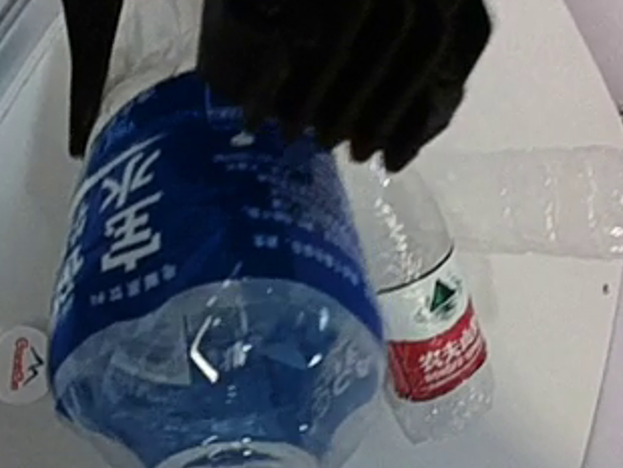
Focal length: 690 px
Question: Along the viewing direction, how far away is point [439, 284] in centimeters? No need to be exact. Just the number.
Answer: 38

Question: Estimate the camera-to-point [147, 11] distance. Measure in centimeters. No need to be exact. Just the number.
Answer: 17

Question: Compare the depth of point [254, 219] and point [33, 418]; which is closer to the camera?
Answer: point [254, 219]

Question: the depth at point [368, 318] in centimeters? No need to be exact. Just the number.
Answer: 12

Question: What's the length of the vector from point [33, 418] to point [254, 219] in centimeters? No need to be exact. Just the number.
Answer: 20

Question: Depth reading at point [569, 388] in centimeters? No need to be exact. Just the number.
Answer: 68

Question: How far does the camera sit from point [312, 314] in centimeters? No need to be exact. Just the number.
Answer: 11

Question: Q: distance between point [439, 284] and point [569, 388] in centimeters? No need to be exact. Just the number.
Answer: 38

